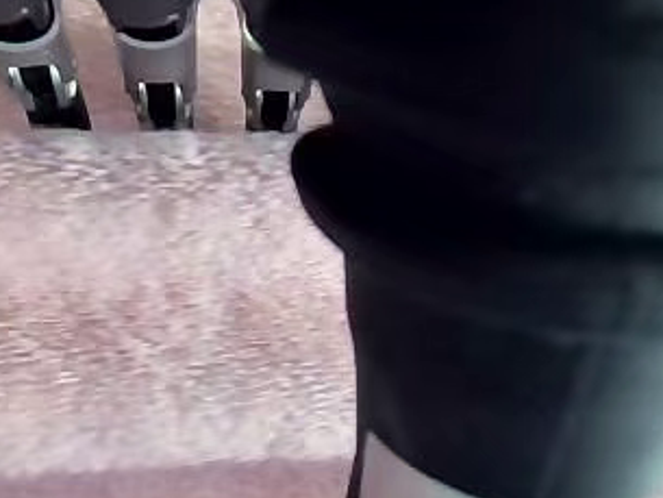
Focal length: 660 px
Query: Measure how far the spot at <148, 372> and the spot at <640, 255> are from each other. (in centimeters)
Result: roughly 9.7 centimeters
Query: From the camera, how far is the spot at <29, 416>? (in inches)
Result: roughly 4.8 inches
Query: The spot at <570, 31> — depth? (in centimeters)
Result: roughly 5.2 centimeters
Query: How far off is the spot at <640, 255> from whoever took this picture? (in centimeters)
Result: roughly 5.7 centimeters
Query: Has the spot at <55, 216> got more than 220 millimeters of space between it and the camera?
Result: nope
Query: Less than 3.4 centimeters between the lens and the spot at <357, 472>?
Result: nope
